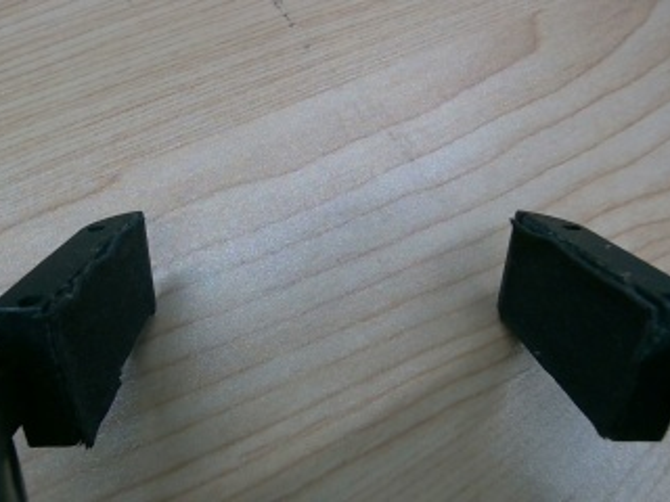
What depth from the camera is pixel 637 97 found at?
138mm

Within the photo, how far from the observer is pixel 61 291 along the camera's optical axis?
0.204ft

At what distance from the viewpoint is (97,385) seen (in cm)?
6.9

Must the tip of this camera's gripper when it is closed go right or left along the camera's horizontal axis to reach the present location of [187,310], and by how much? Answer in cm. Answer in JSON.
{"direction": "left", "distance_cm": 2.9}

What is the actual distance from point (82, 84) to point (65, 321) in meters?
0.090

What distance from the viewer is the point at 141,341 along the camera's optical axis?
0.096 metres

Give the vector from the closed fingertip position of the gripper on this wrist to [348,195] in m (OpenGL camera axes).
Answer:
(0.008, 0.009, -0.008)

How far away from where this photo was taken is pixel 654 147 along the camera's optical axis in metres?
0.131

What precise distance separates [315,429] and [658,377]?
58 millimetres

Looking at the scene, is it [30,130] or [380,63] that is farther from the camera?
[380,63]

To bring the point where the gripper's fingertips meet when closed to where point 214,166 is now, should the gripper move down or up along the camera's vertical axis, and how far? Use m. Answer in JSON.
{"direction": "up", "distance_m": 0.017}

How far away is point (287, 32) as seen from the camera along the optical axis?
0.450 feet

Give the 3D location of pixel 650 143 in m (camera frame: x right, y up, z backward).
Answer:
(0.086, 0.030, -0.131)

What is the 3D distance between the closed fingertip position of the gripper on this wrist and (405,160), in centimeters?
3.3

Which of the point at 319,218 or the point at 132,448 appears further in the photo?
the point at 319,218

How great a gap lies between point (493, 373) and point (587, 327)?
0.035 metres

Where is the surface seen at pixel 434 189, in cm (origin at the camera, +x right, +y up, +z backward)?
(2.5, 1.6, -11.9)

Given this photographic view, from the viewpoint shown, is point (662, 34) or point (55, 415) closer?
point (55, 415)

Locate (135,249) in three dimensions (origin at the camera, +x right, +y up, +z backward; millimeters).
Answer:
(-38, 0, -82)

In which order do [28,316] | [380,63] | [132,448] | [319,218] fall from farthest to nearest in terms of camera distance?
[380,63]
[319,218]
[132,448]
[28,316]

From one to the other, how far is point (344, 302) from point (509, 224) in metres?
0.047

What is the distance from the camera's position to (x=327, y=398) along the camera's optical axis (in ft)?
0.312

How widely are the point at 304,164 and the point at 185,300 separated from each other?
0.151 feet

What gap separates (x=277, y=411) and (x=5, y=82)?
4.64 inches

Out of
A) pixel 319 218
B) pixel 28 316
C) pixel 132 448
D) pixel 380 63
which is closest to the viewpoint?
pixel 28 316

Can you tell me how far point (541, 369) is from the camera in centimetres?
10.2

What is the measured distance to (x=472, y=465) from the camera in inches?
3.65
